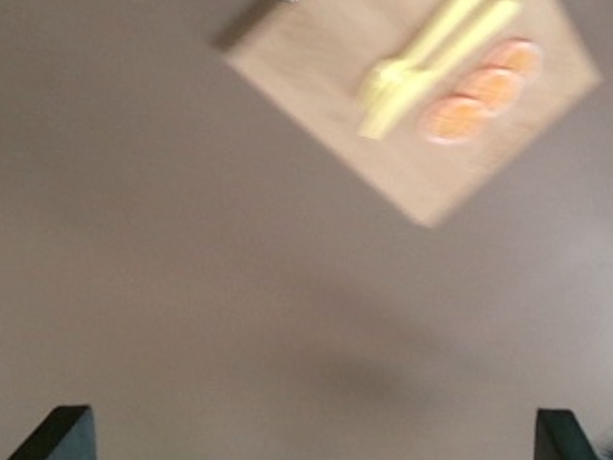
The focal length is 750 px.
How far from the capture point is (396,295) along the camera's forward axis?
0.889 m

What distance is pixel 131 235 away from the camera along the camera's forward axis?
2.174ft

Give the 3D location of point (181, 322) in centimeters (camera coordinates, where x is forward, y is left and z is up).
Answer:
(76.7, 12.4, -9.1)

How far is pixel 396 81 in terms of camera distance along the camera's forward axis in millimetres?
630

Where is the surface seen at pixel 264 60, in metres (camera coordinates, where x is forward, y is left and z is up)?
(0.571, 0.032, 0.131)

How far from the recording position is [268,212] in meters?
0.711

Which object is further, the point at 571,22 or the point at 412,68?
the point at 571,22

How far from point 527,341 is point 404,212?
442 millimetres

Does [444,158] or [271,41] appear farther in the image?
[444,158]

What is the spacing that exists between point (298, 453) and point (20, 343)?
0.474 m

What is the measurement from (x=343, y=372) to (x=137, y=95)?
0.510 m

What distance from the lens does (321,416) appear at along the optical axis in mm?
1011

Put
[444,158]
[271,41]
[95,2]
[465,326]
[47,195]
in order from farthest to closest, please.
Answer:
1. [465,326]
2. [444,158]
3. [47,195]
4. [271,41]
5. [95,2]

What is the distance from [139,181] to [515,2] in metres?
0.357

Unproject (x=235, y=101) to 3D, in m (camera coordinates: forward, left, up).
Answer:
(0.607, 0.057, 0.105)

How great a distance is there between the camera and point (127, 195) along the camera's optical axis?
2.068 feet

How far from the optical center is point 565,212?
0.925 m

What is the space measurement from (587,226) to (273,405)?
467 millimetres

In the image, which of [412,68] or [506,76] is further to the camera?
[506,76]

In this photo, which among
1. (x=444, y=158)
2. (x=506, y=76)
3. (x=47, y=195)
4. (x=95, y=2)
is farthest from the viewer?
(x=444, y=158)

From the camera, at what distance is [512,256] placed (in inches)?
37.01

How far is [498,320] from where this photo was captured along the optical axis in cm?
103.9

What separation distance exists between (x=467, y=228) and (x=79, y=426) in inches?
29.33
